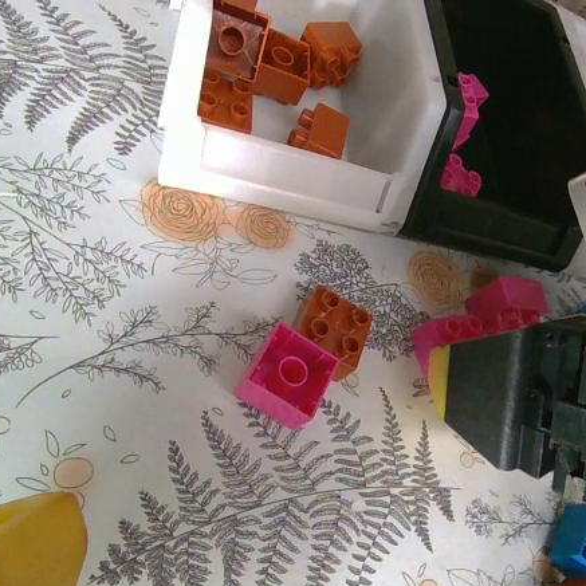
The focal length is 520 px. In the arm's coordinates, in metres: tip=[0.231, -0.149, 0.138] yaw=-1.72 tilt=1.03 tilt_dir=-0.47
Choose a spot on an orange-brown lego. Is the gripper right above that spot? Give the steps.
Orange-brown lego: pixel (330, 321)
Going straight down, the gripper lands at: (186, 560)
Error right in the image: about 0.048 m
Error up in the image: about 0.099 m
Image right, in the arm's axes = (cos(yaw), sin(yaw)) = (cos(-1.72), sin(-1.72)) = (-0.149, -0.989)
Image up, in the arm's axes = (-sin(yaw), cos(yaw)) = (0.989, -0.149)
Move = error right * image right + error up * image up = 0.048 * (-0.149, -0.989) + 0.099 * (0.989, -0.149) = (0.091, -0.062) m
Goal = tip + move = (0.231, -0.149) + (0.091, -0.062) = (0.322, -0.211) m
Length of the move = sqrt(0.091^2 + (-0.062)^2) = 0.110 m
Lined up (within 0.02 m)? 0.110 >= 0.02, so no
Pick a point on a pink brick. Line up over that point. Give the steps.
Pink brick: pixel (284, 382)
Going straight down, the gripper lands at: (186, 560)
Error right in the image: about 0.027 m
Error up in the image: about 0.066 m
Image right, in the arm's axes = (cos(yaw), sin(yaw)) = (cos(-1.72), sin(-1.72)) = (-0.149, -0.989)
Image up, in the arm's axes = (-sin(yaw), cos(yaw)) = (0.989, -0.149)
Move = error right * image right + error up * image up = 0.027 * (-0.149, -0.989) + 0.066 * (0.989, -0.149) = (0.061, -0.037) m
Goal = tip + move = (0.231, -0.149) + (0.061, -0.037) = (0.292, -0.186) m
Length of the move = sqrt(0.061^2 + (-0.037)^2) = 0.071 m
Lined up already (within 0.02 m)? 0.071 >= 0.02, so no
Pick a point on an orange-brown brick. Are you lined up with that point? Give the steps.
Orange-brown brick: pixel (335, 46)
Going straight down, the gripper lands at: (186, 560)
Error right in the image: about 0.042 m
Error up in the image: about 0.269 m
Image right, in the arm's axes = (cos(yaw), sin(yaw)) = (cos(-1.72), sin(-1.72)) = (-0.149, -0.989)
Image up, in the arm's axes = (-sin(yaw), cos(yaw)) = (0.989, -0.149)
Move = error right * image right + error up * image up = 0.042 * (-0.149, -0.989) + 0.269 * (0.989, -0.149) = (0.260, -0.082) m
Goal = tip + move = (0.231, -0.149) + (0.260, -0.082) = (0.491, -0.231) m
Length of the move = sqrt(0.260^2 + (-0.082)^2) = 0.273 m
Lined up (within 0.02 m)? 0.273 >= 0.02, so no
